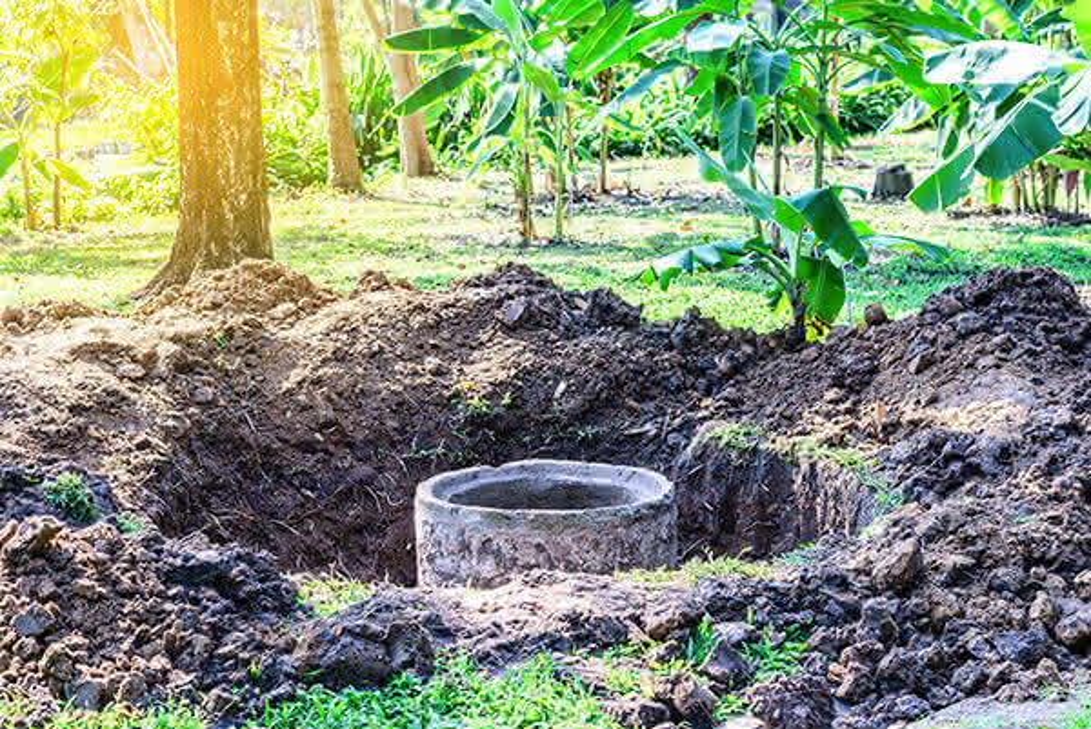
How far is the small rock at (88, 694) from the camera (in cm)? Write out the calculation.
Edge pixels: (71, 694), (104, 694)
Actual size ≈ 8.8 cm
Size in pixels = 104 − 71 = 33 px
Focal length ≈ 1490 px
Distance = focal length × actual size ÷ size in pixels = 1490 × 8.8 ÷ 33 = 397.3 cm
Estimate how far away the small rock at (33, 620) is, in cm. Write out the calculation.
Edge pixels: (15, 633), (49, 610)
Actual size ≈ 11.7 cm
Size in pixels = √((49 − 15)² + (633 − 610)²) = 41 px
Distance = focal length × actual size ÷ size in pixels = 1490 × 11.7 ÷ 41 = 425.2 cm
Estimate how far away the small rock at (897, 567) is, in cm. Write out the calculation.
Edge pixels: (901, 540), (900, 591)
Actual size ≈ 15.0 cm
Size in pixels = √((901 − 900)² + (591 − 540)²) = 51 px
Distance = focal length × actual size ÷ size in pixels = 1490 × 15.0 ÷ 51 = 438.2 cm
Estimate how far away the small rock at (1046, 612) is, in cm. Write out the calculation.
Edge pixels: (1052, 595), (1038, 624)
Actual size ≈ 8.8 cm
Size in pixels = √((1052 − 1038)² + (624 − 595)²) = 32 px
Distance = focal length × actual size ÷ size in pixels = 1490 × 8.8 ÷ 32 = 409.8 cm
